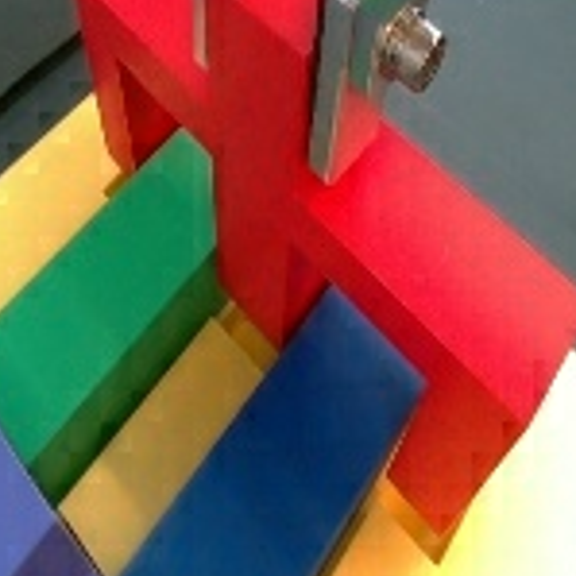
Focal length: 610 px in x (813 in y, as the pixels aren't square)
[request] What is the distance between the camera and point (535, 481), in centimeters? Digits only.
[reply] 21
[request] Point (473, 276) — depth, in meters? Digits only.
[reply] 0.14
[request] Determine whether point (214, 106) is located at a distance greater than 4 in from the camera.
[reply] Yes
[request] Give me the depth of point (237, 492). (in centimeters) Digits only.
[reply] 17
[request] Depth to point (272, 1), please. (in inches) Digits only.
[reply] 5
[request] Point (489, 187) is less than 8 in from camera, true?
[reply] No
